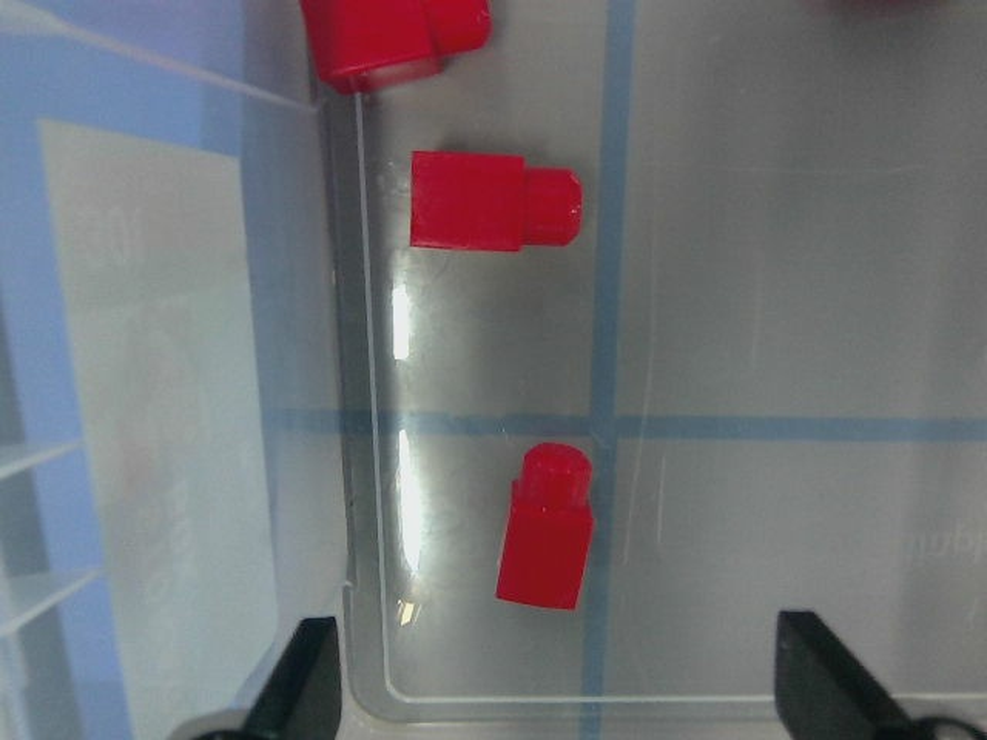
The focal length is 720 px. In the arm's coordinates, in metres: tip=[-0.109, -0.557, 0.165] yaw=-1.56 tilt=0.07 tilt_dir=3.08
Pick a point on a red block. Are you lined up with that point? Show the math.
Red block: pixel (549, 524)
Going straight down, the gripper lands at: (534, 480)
Offset right in the image ≈ 0.006 m
Offset up in the image ≈ -0.015 m
Image right, in the arm's axes = (cos(yaw), sin(yaw)) = (cos(-1.56), sin(-1.56)) = (0.011, -1.000)
Image up, in the arm's axes = (-sin(yaw), cos(yaw)) = (1.000, 0.011)
Move = offset right × image right + offset up × image up = 0.006 × (0.011, -1.000) + (-0.015) × (1.000, 0.011) = (-0.015, -0.006) m
New position = tip + move = (-0.109, -0.557) + (-0.015, -0.006) = (-0.124, -0.563) m
Distance to move = √((-0.015)² + (-0.006)²) = 0.016 m
Lined up (within 0.02 m)? 0.016 < 0.02, so yes
